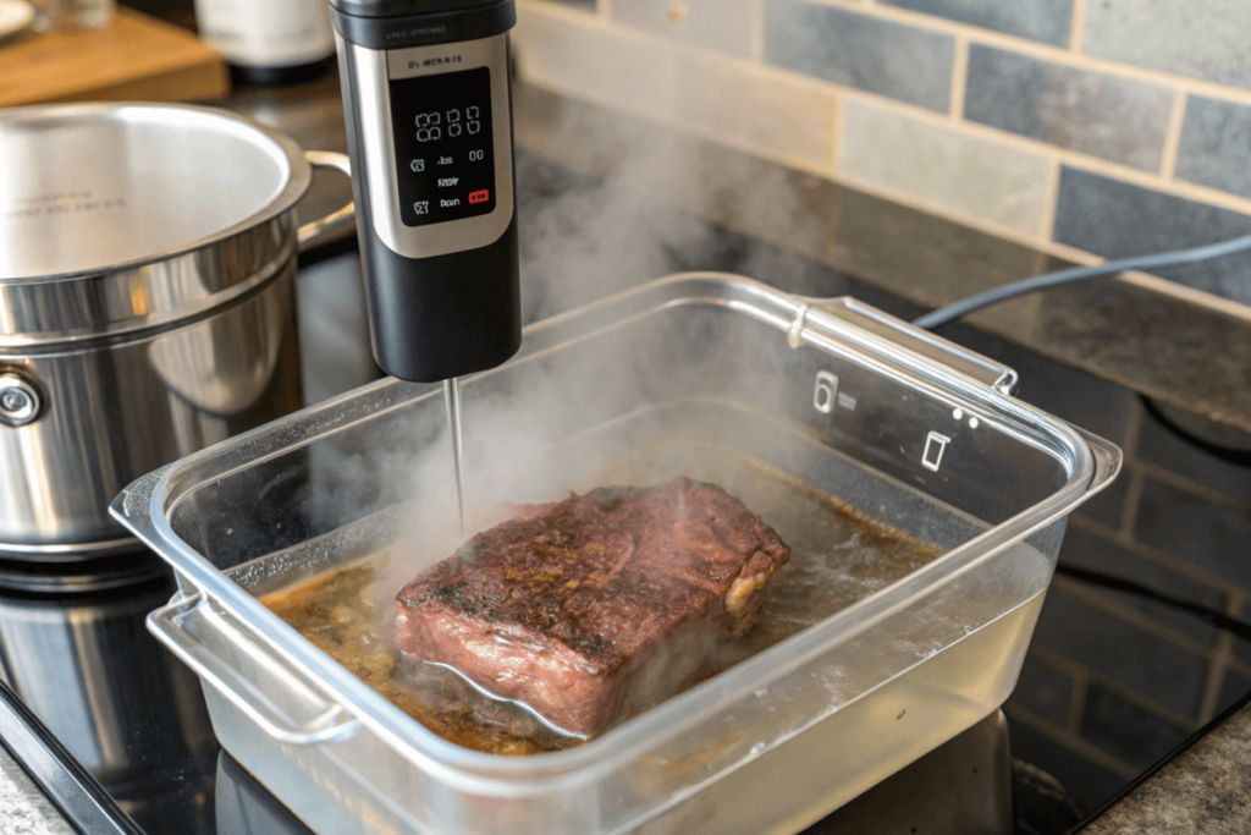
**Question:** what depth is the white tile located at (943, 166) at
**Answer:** Roughly 1.064 m

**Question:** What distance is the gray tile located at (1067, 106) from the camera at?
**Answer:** Roughly 0.983 m

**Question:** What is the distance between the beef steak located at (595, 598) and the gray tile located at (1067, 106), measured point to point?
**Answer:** Roughly 0.440 m

